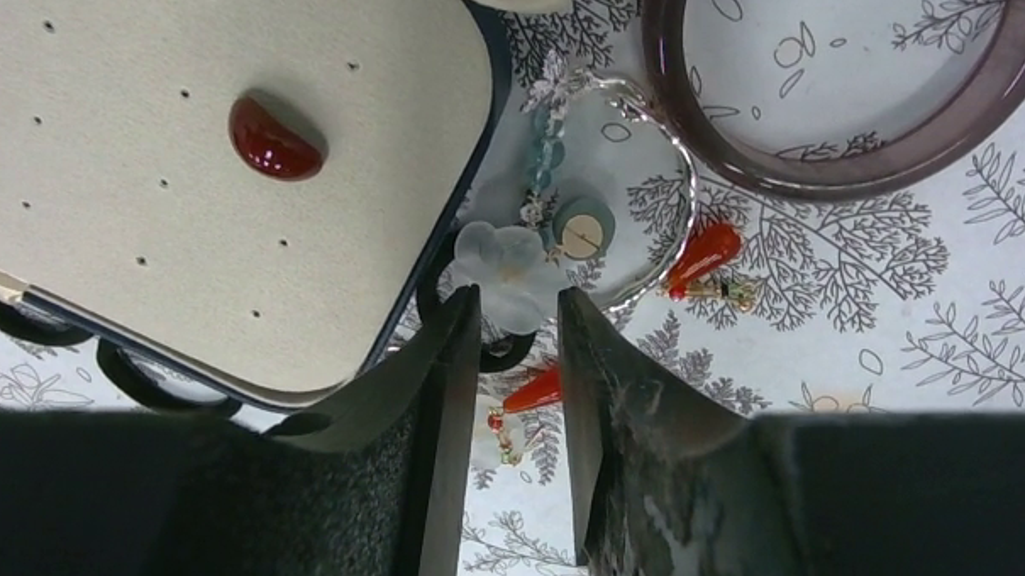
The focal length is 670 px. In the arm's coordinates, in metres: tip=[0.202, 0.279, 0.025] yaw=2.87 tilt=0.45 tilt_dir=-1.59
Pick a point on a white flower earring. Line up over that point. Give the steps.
White flower earring: at (509, 275)
Spot straight below the gripper: (523, 284)
Offset right in the image ~ -0.004 m
Offset up in the image ~ 0.002 m
Image right, in the arm's axes = (cos(yaw), sin(yaw)) = (cos(2.87), sin(2.87)) = (-0.963, 0.268)
Image up, in the arm's axes = (-sin(yaw), cos(yaw)) = (-0.268, -0.963)
Move = offset right * image right + offset up * image up = -0.004 * (-0.963, 0.268) + 0.002 * (-0.268, -0.963) = (0.003, -0.003) m
Target = tip + move = (0.202, 0.279) + (0.003, -0.003) = (0.205, 0.276) m
Length of the move = sqrt(0.003**2 + (-0.003)**2) = 0.004 m
Lined up already (within 0.02 m)? 0.004 < 0.02, so yes
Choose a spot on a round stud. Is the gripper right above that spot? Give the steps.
Round stud: at (581, 227)
Spot straight below the gripper: (523, 284)
Offset right in the image ~ 0.013 m
Offset up in the image ~ 0.013 m
Image right, in the arm's axes = (cos(yaw), sin(yaw)) = (cos(2.87), sin(2.87)) = (-0.963, 0.268)
Image up, in the arm's axes = (-sin(yaw), cos(yaw)) = (-0.268, -0.963)
Move = offset right * image right + offset up * image up = 0.013 * (-0.963, 0.268) + 0.013 * (-0.268, -0.963) = (-0.016, -0.009) m
Target = tip + move = (0.202, 0.279) + (-0.016, -0.009) = (0.186, 0.270) m
Length of the move = sqrt((-0.016)**2 + (-0.009)**2) = 0.018 m
Lined up (within 0.02 m)? 0.018 < 0.02, so yes
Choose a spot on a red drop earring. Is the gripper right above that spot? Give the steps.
Red drop earring: at (534, 392)
Spot straight below the gripper: (523, 284)
Offset right in the image ~ 0.002 m
Offset up in the image ~ -0.036 m
Image right, in the arm's axes = (cos(yaw), sin(yaw)) = (cos(2.87), sin(2.87)) = (-0.963, 0.268)
Image up, in the arm's axes = (-sin(yaw), cos(yaw)) = (-0.268, -0.963)
Move = offset right * image right + offset up * image up = 0.002 * (-0.963, 0.268) + (-0.036) * (-0.268, -0.963) = (0.008, 0.035) m
Target = tip + move = (0.202, 0.279) + (0.008, 0.035) = (0.210, 0.314) m
Length of the move = sqrt(0.008**2 + 0.035**2) = 0.036 m
Lined up (within 0.02 m)? 0.036 >= 0.02, so no
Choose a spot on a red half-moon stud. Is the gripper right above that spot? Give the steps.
Red half-moon stud: at (277, 138)
Spot straight below the gripper: (523, 284)
Offset right in the image ~ -0.039 m
Offset up in the image ~ 0.044 m
Image right, in the arm's axes = (cos(yaw), sin(yaw)) = (cos(2.87), sin(2.87)) = (-0.963, 0.268)
Image up, in the arm's axes = (-sin(yaw), cos(yaw)) = (-0.268, -0.963)
Move = offset right * image right + offset up * image up = -0.039 * (-0.963, 0.268) + 0.044 * (-0.268, -0.963) = (0.026, -0.053) m
Target = tip + move = (0.202, 0.279) + (0.026, -0.053) = (0.228, 0.226) m
Length of the move = sqrt(0.026**2 + (-0.053)**2) = 0.059 m
Lined up (within 0.02 m)? 0.059 >= 0.02, so no
